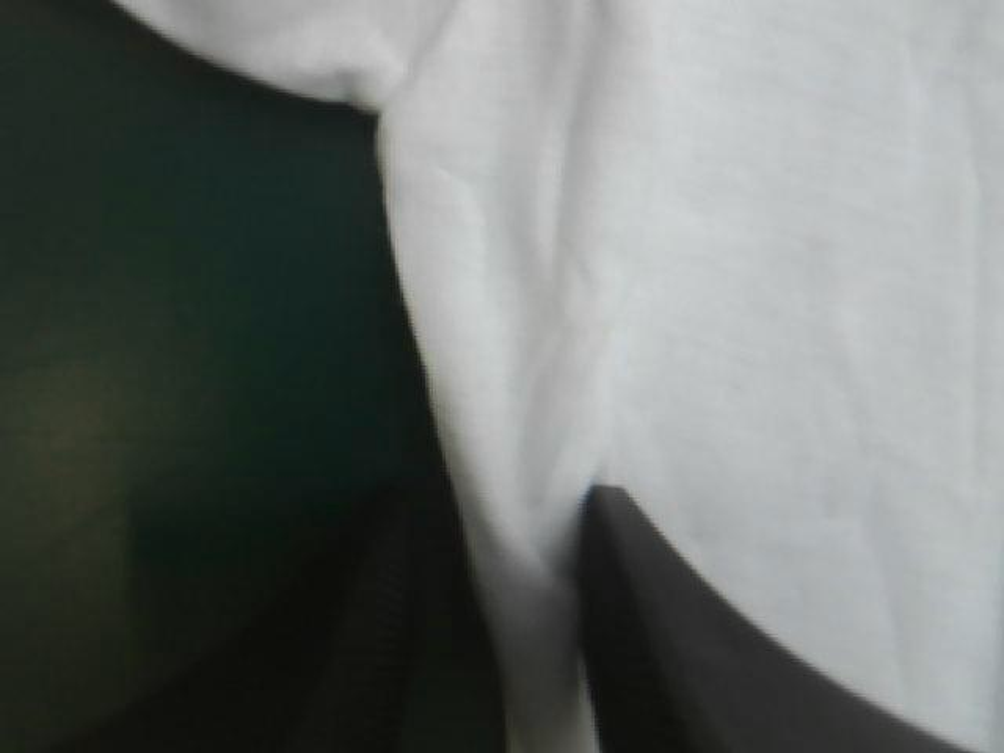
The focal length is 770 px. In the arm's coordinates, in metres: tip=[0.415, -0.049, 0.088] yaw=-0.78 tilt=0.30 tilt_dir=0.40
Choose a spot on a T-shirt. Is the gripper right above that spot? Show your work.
T-shirt: at (698, 231)
Going straight down, the gripper lands at: (506, 541)
Offset right in the picture ≈ 0.032 m
Offset up in the picture ≈ 0.047 m
Picture right, in the arm's axes = (cos(yaw), sin(yaw)) = (cos(-0.78), sin(-0.78)) = (0.711, -0.703)
Picture up, in the arm's axes = (-sin(yaw), cos(yaw)) = (0.703, 0.711)
Move = offset right · picture right + offset up · picture up = 0.032 · (0.711, -0.703) + 0.047 · (0.703, 0.711) = (0.056, 0.011) m
Goal = tip + move = (0.415, -0.049) + (0.056, 0.011) = (0.471, -0.038) m
Distance to move = √(0.056² + 0.011²) = 0.057 m
Lined up (within 0.02 m)? 0.057 ≥ 0.02, so no
